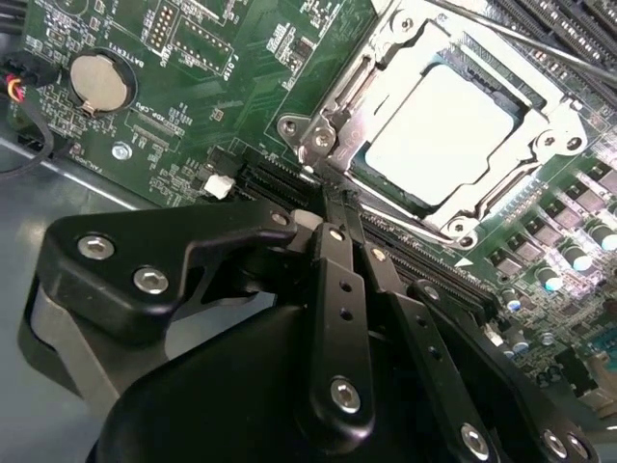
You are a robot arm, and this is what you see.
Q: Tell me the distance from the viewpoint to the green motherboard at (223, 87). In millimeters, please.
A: 140
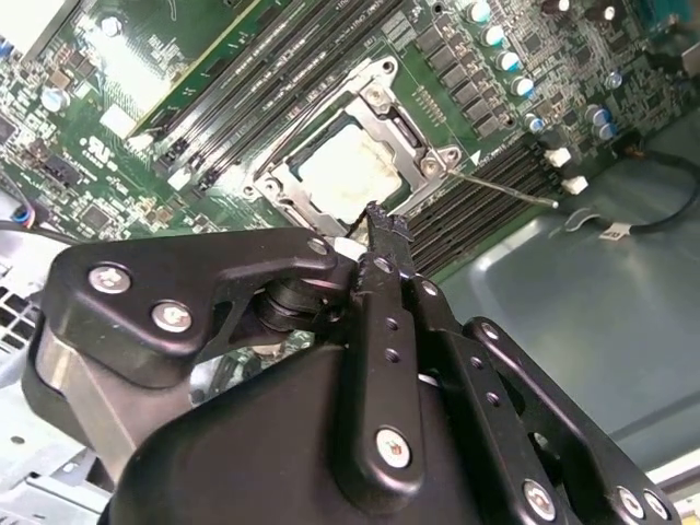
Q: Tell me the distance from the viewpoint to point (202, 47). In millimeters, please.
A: 195
